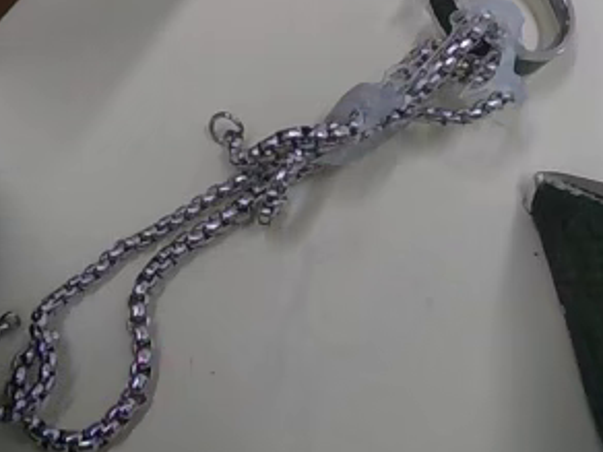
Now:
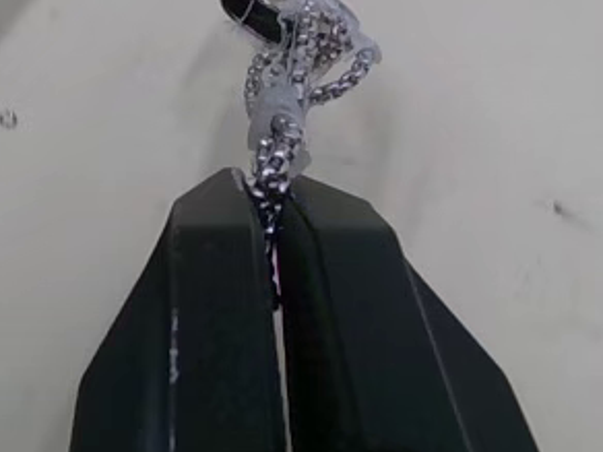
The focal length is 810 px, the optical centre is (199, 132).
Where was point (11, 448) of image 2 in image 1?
[349, 294]
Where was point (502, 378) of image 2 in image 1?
on the gripper
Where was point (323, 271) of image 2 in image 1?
on the gripper
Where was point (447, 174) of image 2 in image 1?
out of view
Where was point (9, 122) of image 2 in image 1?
out of view
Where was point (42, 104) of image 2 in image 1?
out of view
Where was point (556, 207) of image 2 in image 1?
out of view
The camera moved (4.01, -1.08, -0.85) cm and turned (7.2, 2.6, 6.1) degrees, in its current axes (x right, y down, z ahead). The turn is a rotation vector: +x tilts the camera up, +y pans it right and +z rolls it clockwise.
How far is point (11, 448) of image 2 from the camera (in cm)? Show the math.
Match in image 1: (349, 294)
Lens distortion: small
Corrected for the turn = (349, 294) rotated by (-7.2, -2.6, -6.1) degrees = (338, 386)
Parallax in x = 338 - 11 = 327 px
Pixels from centre = 338 - 199 = 139 px
Depth = (focal length * move right - pixels from centre * move ahead) / parallax = (810 * 4.01 - 139 * (-0.85)) / 327 = (3248.1 - (-118.15)) / 327 = 3366.25 / 327 = 10.3 cm
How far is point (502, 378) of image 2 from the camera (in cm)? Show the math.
Match in image 1: it moves with the camera, so can't triangulate
Estimated depth ≈ 6.7 cm
